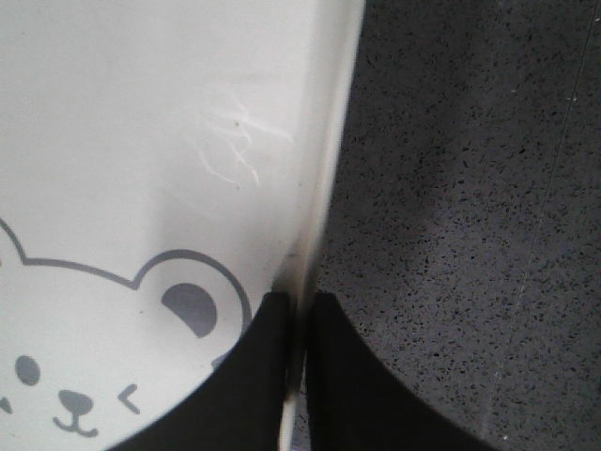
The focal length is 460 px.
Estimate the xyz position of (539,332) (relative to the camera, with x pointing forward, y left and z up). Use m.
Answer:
(0.273, -0.140, -0.072)

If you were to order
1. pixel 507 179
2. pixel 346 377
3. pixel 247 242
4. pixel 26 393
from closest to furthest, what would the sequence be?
pixel 346 377 < pixel 247 242 < pixel 26 393 < pixel 507 179

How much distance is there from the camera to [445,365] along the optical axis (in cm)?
27.9

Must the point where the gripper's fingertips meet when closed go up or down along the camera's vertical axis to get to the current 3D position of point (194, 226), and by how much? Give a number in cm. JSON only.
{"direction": "up", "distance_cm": 2.5}

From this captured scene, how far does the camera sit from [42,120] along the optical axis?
12.8 cm

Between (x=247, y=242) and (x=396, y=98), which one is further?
(x=396, y=98)

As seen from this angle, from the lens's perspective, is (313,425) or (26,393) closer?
(313,425)

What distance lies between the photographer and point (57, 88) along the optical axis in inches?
4.88

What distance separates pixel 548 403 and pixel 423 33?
9.29 inches

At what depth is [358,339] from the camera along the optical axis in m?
0.092

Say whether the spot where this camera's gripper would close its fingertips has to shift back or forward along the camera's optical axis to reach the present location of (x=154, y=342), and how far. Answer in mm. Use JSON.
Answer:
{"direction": "forward", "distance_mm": 18}

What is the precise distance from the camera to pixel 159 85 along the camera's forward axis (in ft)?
0.393

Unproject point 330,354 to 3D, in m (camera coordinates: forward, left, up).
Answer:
(0.086, -0.006, -0.027)

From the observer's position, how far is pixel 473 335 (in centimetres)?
27.8

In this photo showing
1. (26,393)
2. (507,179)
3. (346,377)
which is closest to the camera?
(346,377)

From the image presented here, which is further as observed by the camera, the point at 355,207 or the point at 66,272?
the point at 355,207

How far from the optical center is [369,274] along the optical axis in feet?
0.950

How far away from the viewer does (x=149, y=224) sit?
0.431ft

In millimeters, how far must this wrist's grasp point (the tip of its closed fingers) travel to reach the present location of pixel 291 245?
21

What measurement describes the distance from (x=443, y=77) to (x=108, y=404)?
256mm

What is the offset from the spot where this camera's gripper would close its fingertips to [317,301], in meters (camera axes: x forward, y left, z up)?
(-0.010, -0.004, 0.008)

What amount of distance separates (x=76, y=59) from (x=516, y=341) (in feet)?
0.876

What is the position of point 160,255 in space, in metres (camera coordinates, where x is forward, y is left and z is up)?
(0.133, 0.040, -0.013)

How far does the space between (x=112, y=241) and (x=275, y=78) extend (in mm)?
66

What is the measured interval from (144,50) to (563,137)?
25.7cm

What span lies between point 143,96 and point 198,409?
8.3 cm

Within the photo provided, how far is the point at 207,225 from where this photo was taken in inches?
5.08
